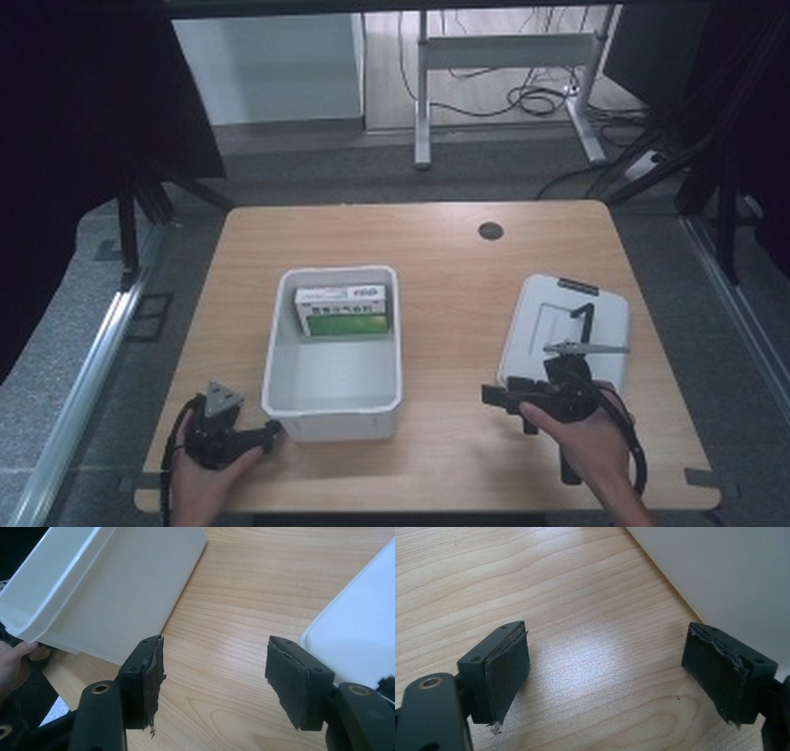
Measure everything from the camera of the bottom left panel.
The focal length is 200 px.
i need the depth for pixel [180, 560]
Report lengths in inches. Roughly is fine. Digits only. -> 10
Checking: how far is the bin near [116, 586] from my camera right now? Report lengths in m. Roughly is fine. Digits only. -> 0.20
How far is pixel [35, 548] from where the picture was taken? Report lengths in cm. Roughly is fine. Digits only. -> 27
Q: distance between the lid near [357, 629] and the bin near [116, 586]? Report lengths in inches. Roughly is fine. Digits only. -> 8
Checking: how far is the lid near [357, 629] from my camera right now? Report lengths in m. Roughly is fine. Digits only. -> 0.13
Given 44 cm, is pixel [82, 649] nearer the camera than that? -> yes
